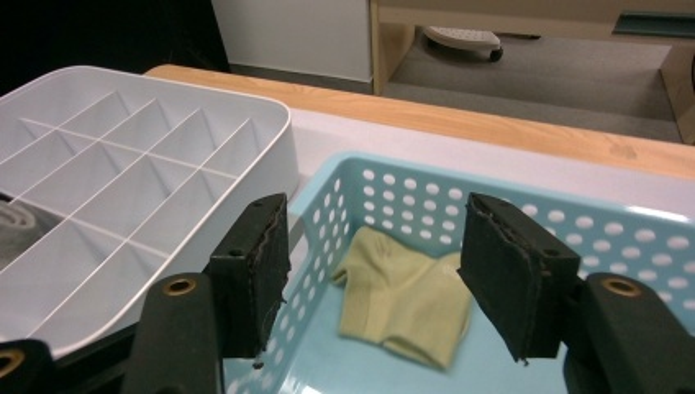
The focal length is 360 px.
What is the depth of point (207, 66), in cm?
146.9
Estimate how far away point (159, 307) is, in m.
0.061
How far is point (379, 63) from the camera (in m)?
1.479
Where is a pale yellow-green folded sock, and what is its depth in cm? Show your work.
Position in the image: (405, 299)
Edges: (333, 272), (467, 317)
Apparent size = sqrt((467 - 333)**2 + (317 - 272)**2) = 141 px
Actual size ~ 9.6 cm
Distance = focal length * actual size / apparent size = 360 * 9.6 / 141 = 24.5 cm
